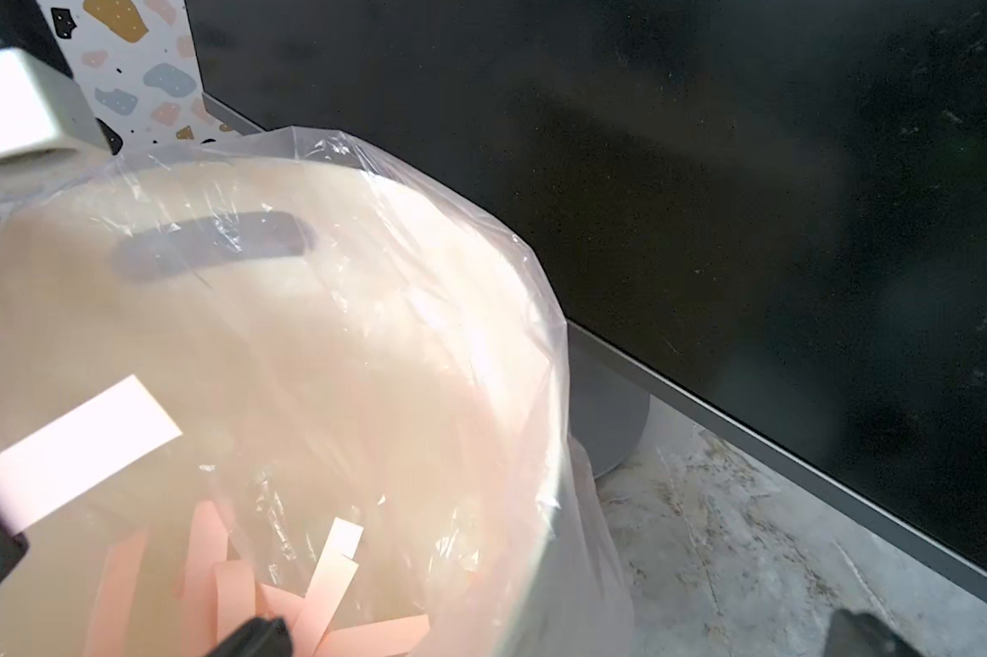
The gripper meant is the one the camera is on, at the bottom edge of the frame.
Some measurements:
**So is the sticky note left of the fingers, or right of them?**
Easy: left.

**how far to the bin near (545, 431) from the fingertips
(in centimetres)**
I estimate 7.9 centimeters.

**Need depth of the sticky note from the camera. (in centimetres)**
15.4 centimeters.

